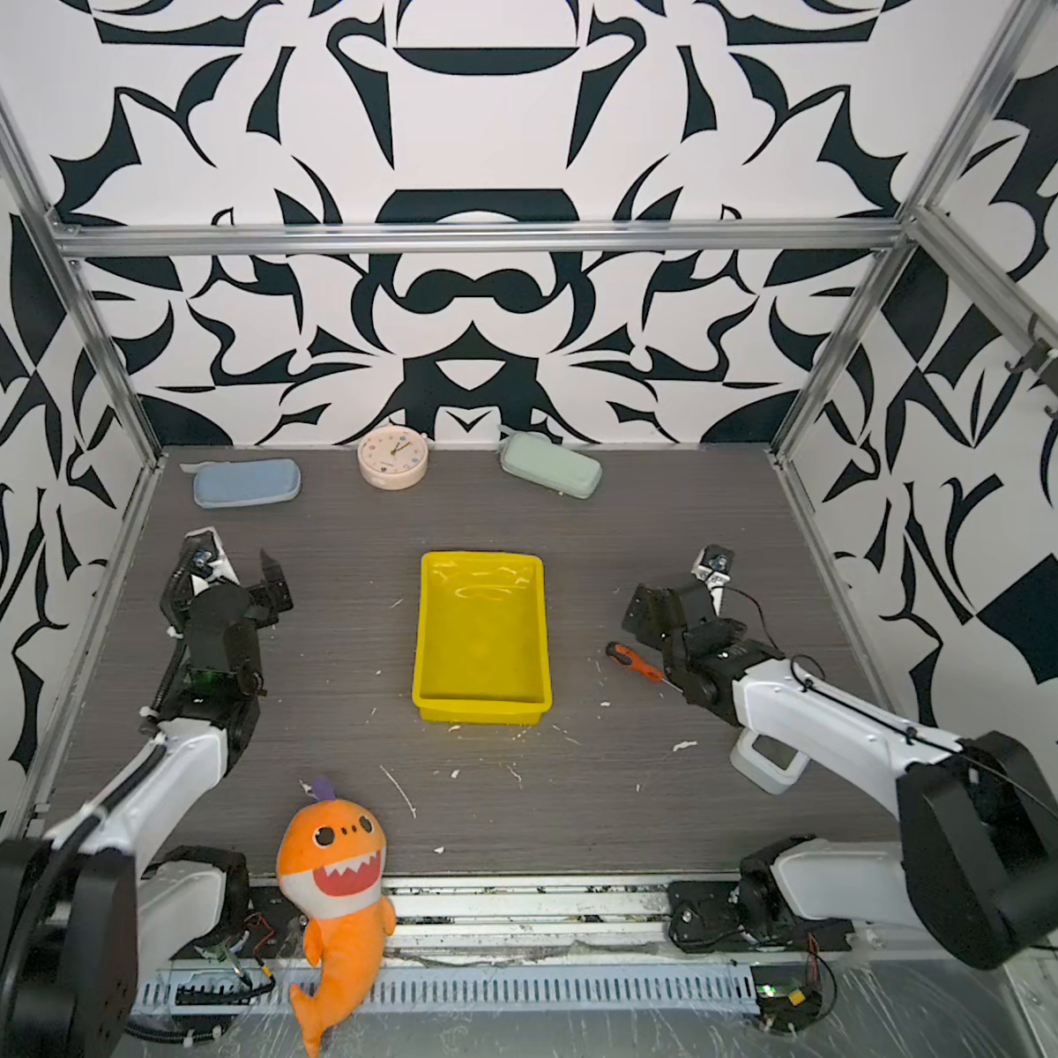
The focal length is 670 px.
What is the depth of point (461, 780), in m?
0.86
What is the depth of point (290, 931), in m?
0.74
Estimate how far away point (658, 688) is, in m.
0.94
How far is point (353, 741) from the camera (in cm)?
89.6
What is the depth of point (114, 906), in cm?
42.4
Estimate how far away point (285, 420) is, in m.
1.24
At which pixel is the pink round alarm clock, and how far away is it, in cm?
(392, 459), 118.3 cm
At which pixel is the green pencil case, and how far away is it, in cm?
(533, 457), 119.5 cm
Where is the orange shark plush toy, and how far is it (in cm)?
(331, 854), 71.5 cm
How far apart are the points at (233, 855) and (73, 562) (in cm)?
58.8
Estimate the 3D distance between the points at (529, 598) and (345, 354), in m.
0.51
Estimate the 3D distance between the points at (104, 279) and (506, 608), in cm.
79.0
